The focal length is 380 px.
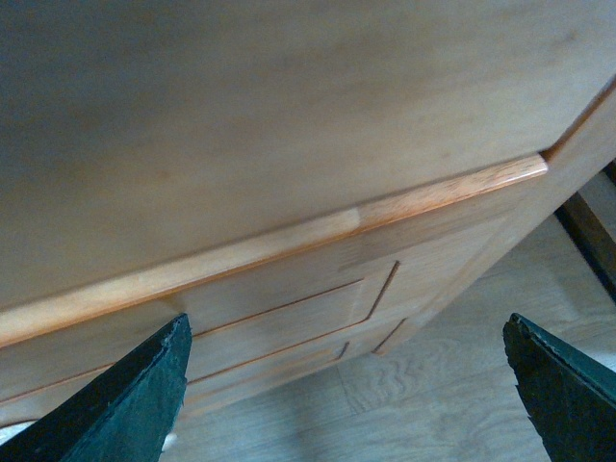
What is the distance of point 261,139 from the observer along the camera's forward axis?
0.062 m

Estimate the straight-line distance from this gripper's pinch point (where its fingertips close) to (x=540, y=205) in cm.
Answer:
8.6

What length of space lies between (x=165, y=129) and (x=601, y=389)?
0.087 meters

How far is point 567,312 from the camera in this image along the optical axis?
49.3cm

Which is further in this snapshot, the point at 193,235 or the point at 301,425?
the point at 301,425

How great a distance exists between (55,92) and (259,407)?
45.4 centimetres

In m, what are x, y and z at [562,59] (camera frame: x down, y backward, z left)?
(-0.031, -0.067, -0.045)

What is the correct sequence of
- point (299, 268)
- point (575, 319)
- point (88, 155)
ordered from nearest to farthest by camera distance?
point (88, 155)
point (299, 268)
point (575, 319)

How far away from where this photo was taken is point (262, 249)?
0.278 ft

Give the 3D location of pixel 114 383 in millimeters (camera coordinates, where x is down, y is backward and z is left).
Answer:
(29, -73, 38)

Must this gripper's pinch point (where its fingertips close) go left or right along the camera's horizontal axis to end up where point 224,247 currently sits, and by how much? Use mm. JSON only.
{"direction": "left", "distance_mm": 26}

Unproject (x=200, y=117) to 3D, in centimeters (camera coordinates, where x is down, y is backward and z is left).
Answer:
(-1.7, -5.5, 1.5)

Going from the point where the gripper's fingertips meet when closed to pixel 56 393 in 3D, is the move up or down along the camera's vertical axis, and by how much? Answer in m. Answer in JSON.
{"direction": "down", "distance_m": 0.028}

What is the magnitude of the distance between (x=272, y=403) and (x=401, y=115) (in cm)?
43.9

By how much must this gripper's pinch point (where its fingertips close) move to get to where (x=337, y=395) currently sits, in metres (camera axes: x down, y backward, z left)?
(0.165, -0.348, -0.026)

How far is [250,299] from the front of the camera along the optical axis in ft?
0.343

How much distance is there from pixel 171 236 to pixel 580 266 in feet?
1.974

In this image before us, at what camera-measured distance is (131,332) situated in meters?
0.099

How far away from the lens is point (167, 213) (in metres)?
0.069

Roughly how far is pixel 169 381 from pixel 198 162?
5.3 cm

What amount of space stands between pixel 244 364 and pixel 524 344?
14.1 centimetres

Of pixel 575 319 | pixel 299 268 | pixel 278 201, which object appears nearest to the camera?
pixel 278 201

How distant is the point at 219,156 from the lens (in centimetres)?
6.3

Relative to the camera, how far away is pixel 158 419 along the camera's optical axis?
84mm

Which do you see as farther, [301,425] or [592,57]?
[301,425]

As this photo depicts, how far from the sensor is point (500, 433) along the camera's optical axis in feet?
1.407

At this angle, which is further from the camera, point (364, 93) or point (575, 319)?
point (575, 319)
